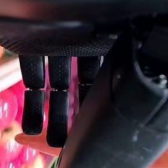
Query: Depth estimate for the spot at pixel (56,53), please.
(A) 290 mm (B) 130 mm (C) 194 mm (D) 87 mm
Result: (D) 87 mm
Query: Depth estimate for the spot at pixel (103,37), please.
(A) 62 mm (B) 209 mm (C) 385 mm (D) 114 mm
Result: (A) 62 mm
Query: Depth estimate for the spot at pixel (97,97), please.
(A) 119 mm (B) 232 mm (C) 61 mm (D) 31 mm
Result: (C) 61 mm
